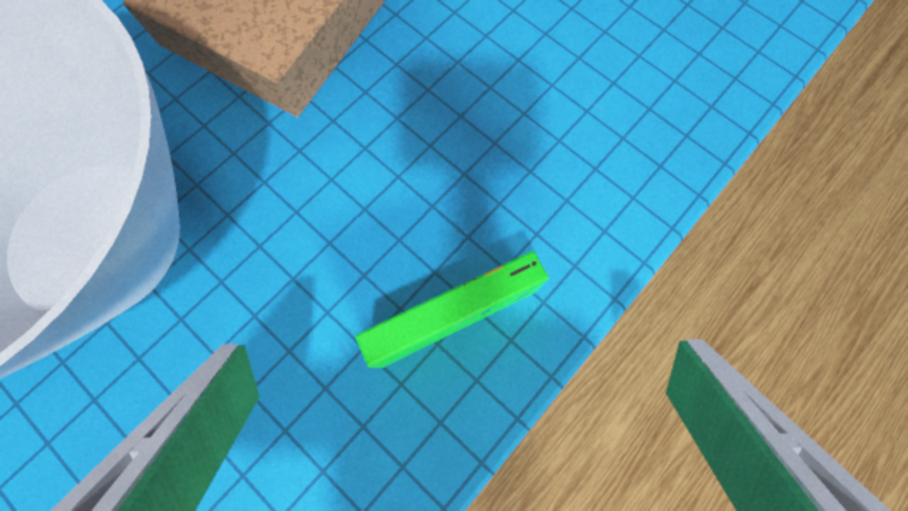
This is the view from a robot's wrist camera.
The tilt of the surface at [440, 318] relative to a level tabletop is 1°.
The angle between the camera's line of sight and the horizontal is 75°.
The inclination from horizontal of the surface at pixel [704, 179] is 0°.
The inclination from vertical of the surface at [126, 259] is 23°.
